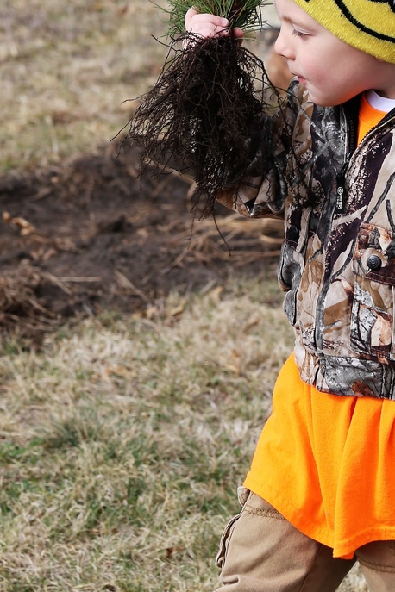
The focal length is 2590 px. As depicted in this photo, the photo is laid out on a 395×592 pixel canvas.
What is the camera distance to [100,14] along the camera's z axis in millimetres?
14772

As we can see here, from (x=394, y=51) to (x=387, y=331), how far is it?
1.66 ft

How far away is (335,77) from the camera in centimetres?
446

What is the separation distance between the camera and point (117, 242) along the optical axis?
10.2 meters

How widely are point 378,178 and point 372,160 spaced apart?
0.04m

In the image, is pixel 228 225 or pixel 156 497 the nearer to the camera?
pixel 156 497

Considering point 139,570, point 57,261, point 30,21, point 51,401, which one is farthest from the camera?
point 30,21

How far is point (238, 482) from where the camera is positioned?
7304 mm

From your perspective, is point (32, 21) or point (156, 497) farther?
point (32, 21)

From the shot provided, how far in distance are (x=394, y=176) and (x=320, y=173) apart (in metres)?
0.37

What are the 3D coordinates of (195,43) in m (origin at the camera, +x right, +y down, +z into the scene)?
(0.00, -0.45, 4.66)

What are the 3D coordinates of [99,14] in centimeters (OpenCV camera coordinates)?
(-56, -160, 1476)

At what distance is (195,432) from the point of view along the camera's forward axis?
25.4 ft

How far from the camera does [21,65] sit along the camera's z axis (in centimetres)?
1322

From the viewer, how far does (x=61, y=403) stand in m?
8.00

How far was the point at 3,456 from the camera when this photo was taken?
7529mm

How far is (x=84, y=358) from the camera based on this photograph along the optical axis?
27.9 feet

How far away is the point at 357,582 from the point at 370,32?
2.55m

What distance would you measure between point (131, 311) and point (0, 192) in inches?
69.2

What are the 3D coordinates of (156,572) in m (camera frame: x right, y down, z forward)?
(-0.10, 0.70, 6.58)

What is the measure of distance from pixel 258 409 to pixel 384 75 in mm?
3554

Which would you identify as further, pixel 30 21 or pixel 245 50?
pixel 30 21

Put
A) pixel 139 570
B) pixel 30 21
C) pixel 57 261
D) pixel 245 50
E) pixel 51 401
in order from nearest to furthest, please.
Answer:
pixel 245 50, pixel 139 570, pixel 51 401, pixel 57 261, pixel 30 21
